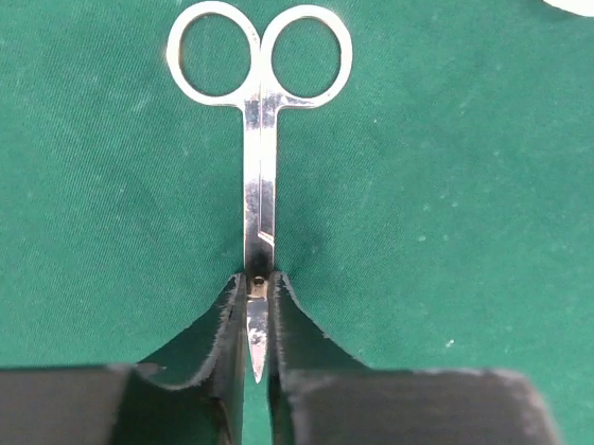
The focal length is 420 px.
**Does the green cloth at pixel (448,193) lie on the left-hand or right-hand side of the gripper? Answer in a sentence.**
With respect to the fingers, the green cloth at pixel (448,193) is located on the right.

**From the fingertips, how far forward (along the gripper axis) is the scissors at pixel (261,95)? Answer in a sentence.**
Counting only the direction the gripper points, the scissors at pixel (261,95) is ahead of the jaw tips by 2.7 centimeters.

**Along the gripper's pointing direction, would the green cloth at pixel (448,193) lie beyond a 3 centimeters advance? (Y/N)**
N

